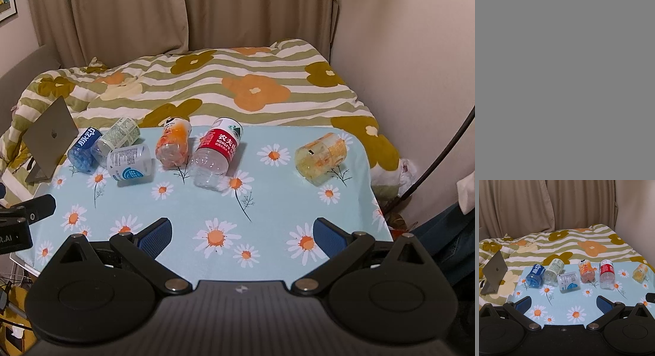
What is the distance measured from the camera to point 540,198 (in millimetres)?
1067

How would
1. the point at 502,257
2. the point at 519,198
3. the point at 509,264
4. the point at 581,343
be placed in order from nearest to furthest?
the point at 581,343 → the point at 502,257 → the point at 509,264 → the point at 519,198

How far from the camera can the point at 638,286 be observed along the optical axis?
36.4cm

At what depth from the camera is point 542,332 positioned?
0.173 ft

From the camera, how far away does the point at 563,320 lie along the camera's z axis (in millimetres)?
290

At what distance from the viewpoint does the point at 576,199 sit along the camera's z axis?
1.180 meters

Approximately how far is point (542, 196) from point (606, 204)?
0.917m

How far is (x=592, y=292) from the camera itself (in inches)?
14.31

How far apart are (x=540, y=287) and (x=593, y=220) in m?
1.450

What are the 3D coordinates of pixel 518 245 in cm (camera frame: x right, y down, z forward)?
(-53.9, -25.6, 101.4)

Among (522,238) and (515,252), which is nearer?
(515,252)

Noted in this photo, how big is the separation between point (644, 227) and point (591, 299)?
98.7 cm

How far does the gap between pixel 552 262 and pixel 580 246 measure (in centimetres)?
56.9

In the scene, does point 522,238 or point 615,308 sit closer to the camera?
point 615,308

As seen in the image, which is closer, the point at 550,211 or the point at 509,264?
the point at 509,264

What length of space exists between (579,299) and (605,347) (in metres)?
0.318

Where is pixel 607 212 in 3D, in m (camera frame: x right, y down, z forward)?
(0.627, -0.859, 1.284)

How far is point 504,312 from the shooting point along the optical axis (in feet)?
0.255

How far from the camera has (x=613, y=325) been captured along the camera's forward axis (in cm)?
5.7

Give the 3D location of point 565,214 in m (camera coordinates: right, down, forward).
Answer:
(-0.011, -0.782, 1.339)

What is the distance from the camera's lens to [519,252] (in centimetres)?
95.1

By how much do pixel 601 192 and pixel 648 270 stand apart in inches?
51.54

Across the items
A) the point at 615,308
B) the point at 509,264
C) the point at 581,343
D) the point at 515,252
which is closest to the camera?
the point at 581,343
